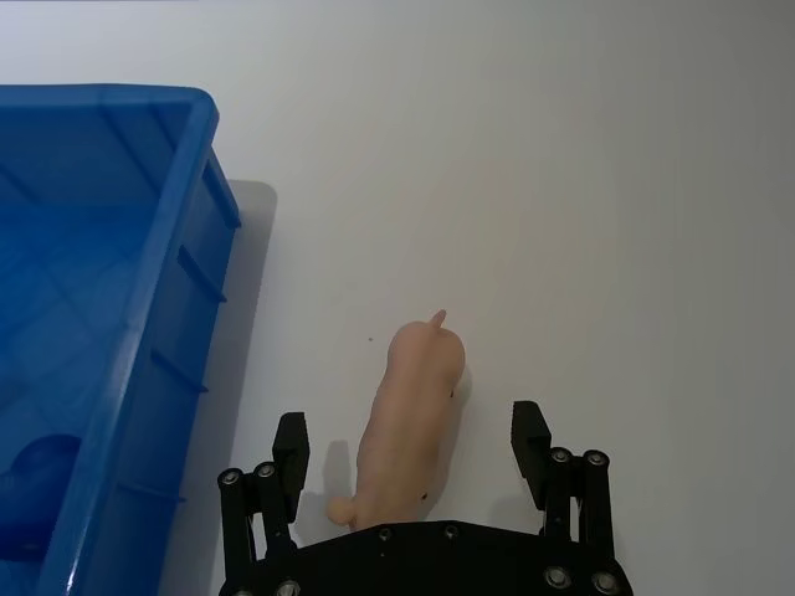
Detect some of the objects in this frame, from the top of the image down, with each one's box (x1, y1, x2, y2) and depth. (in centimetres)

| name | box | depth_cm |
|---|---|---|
| blue plastic bin | [0, 86, 240, 596] | 26.7 |
| beige toy pig | [328, 310, 465, 530] | 16.7 |

